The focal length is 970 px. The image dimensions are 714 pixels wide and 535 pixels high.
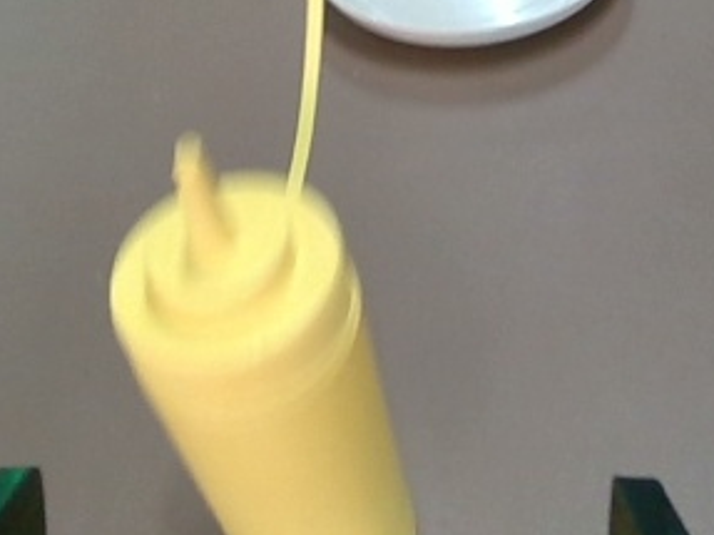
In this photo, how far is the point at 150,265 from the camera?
23.1cm

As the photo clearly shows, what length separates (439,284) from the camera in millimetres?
433

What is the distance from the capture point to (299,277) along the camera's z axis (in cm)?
23.4

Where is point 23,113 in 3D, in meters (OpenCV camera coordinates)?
(-0.194, -0.090, 0.560)

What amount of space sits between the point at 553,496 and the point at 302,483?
0.448 feet

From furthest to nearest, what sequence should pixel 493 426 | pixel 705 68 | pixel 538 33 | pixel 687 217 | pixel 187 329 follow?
pixel 538 33 > pixel 705 68 > pixel 687 217 > pixel 493 426 > pixel 187 329

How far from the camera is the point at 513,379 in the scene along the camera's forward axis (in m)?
0.398

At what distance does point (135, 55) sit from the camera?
1.902ft

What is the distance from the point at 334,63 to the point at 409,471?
257 millimetres

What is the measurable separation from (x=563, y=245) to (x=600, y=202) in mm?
32

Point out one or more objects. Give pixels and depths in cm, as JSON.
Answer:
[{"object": "yellow squeeze bottle", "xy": [264, 399], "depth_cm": 23.2}]

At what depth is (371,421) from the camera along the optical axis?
277 millimetres

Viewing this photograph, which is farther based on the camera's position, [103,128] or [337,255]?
[103,128]

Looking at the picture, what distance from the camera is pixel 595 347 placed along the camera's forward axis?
0.401m

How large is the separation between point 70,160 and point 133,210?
0.060 meters

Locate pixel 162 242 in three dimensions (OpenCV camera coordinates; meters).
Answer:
(-0.046, -0.006, 0.235)

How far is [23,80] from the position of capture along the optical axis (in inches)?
22.83

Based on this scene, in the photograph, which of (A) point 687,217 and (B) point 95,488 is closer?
(B) point 95,488
